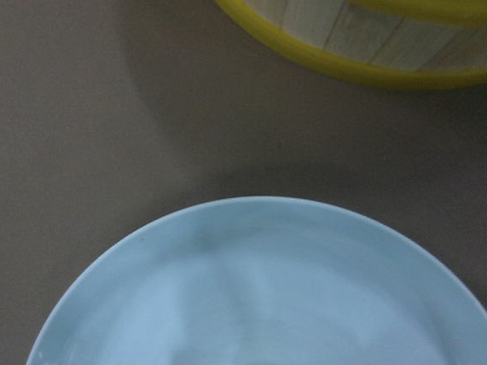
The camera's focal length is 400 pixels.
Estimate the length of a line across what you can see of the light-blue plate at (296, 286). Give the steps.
Physical size: about 14.9 cm
Edges: (58, 303), (478, 303)
Size in the image = 478 - 58 = 420 px
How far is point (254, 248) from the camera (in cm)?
15.8
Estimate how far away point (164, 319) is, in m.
0.162
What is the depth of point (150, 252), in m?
0.154
